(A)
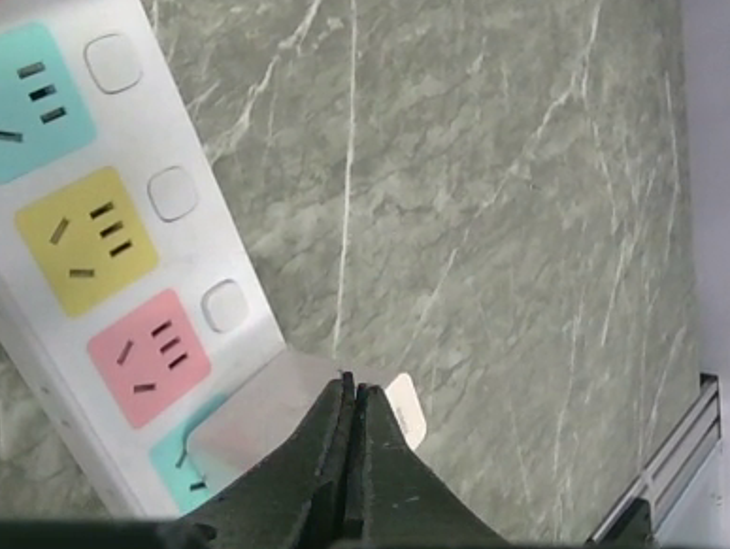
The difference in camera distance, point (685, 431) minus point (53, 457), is forty-three centimetres.
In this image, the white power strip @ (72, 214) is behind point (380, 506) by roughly thirteen centimetres.
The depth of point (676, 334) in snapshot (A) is sixty-four centimetres.
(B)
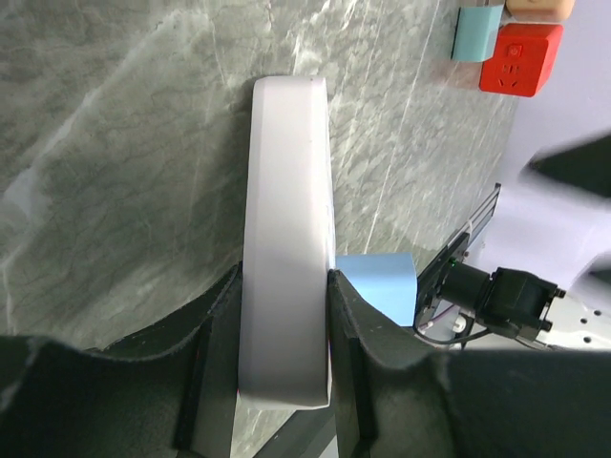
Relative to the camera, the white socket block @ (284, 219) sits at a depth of fourteen centimetres.
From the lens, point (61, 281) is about thirteen centimetres away.
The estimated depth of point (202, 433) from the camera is eight centimetres.
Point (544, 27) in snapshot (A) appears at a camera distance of forty-five centimetres.
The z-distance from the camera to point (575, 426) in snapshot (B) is three centimetres.
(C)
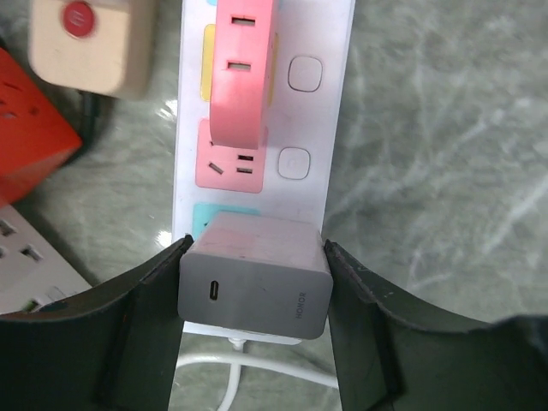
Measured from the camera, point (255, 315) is twelve centimetres away.
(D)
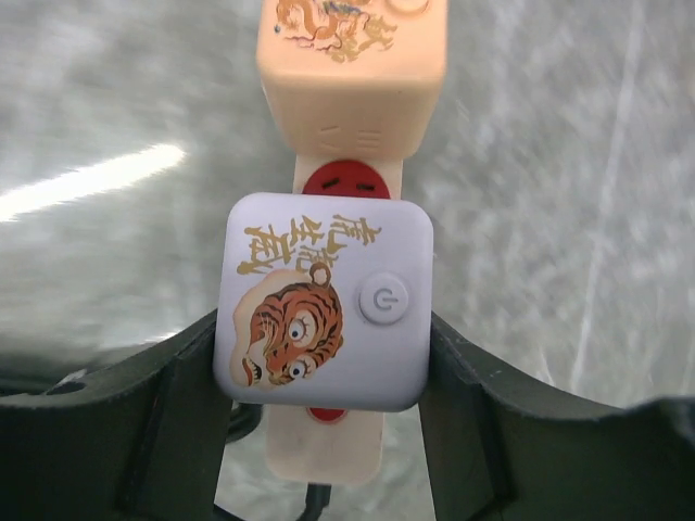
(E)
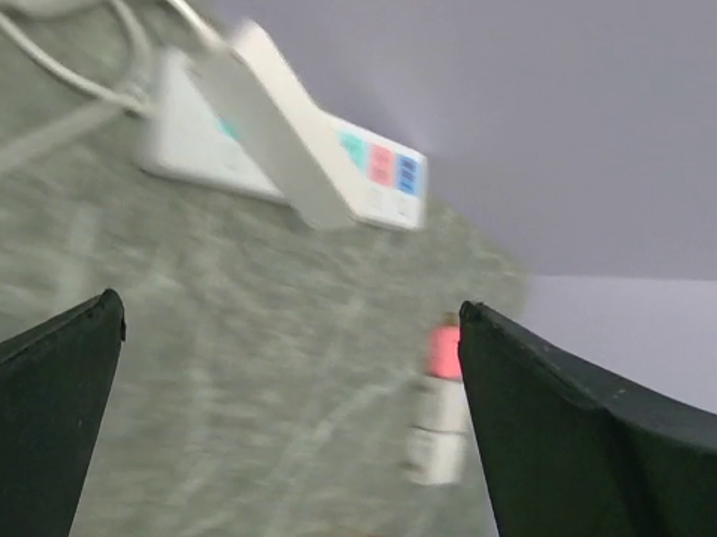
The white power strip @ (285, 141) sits thirty-eight centimetres from the camera.
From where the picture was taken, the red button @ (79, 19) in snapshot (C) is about fifteen centimetres away.
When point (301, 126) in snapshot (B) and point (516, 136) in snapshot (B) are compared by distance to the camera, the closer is point (301, 126) in snapshot (B).
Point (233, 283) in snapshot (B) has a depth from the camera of twelve centimetres.
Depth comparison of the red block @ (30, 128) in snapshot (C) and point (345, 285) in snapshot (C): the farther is the red block @ (30, 128) in snapshot (C).
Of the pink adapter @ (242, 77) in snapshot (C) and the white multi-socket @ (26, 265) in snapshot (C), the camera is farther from the white multi-socket.
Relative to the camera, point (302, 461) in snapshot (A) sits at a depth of ten centimetres.
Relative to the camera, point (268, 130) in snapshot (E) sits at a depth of thirty-eight centimetres.
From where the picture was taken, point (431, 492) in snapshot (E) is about sixty-eight centimetres away.
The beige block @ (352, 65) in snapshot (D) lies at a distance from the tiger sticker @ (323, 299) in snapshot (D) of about seven centimetres.
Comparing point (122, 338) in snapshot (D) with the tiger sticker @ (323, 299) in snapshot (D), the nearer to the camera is the tiger sticker @ (323, 299) in snapshot (D).
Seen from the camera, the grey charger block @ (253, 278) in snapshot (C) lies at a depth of eleven centimetres.
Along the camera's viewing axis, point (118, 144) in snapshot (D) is twenty-one centimetres out.
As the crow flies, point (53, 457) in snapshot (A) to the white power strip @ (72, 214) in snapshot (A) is nine centimetres.
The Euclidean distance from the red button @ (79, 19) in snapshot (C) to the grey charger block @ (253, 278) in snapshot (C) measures fourteen centimetres.
